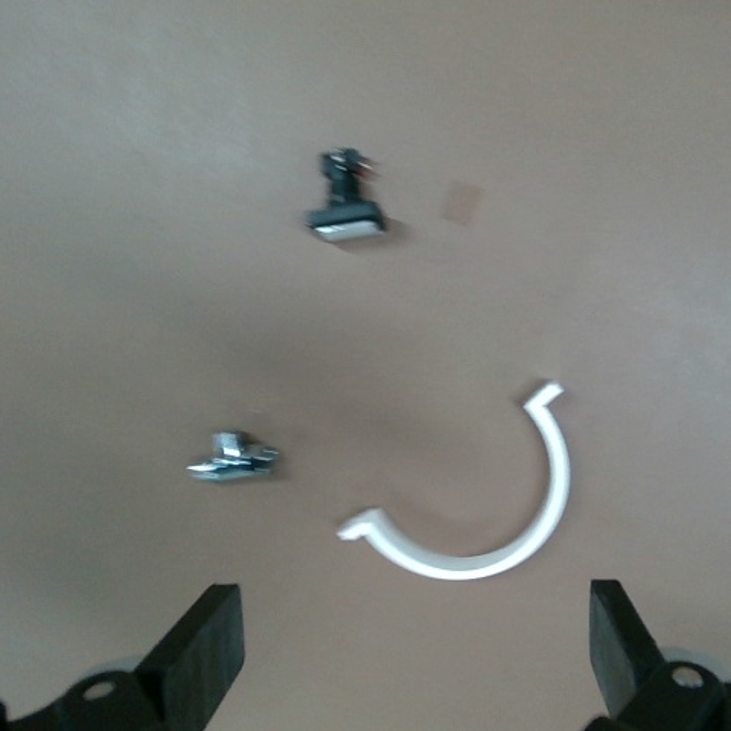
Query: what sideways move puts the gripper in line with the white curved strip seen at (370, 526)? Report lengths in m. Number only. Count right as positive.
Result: -0.055
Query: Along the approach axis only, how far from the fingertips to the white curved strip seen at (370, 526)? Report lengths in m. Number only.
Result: 0.278
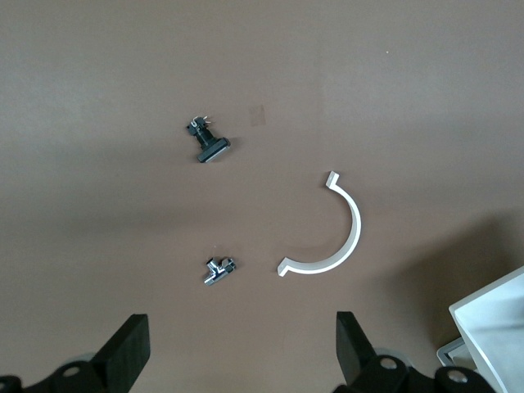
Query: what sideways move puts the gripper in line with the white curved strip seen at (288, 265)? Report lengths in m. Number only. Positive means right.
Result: +0.051
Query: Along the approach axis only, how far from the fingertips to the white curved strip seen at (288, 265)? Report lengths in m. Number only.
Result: 0.370
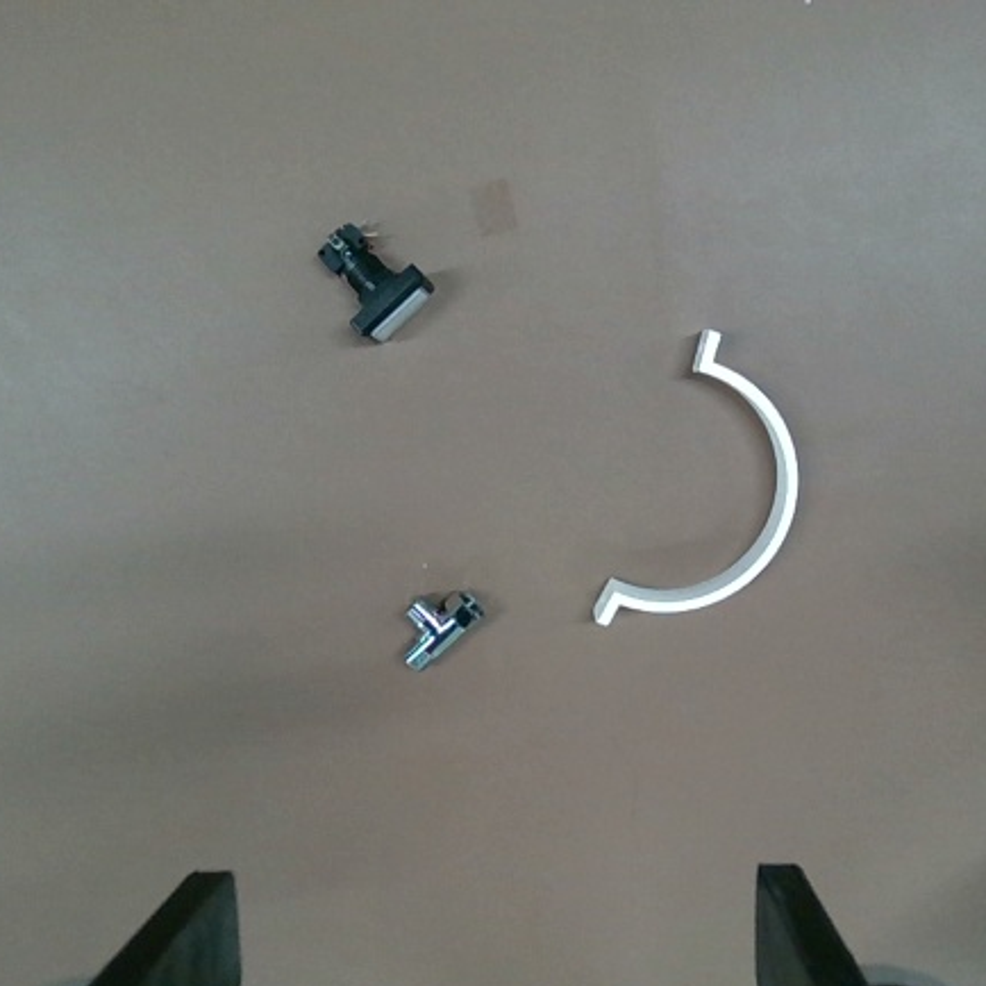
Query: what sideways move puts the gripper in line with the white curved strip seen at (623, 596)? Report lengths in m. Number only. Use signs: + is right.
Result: +0.053
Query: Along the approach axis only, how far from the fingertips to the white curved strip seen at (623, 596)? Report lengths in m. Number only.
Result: 0.406
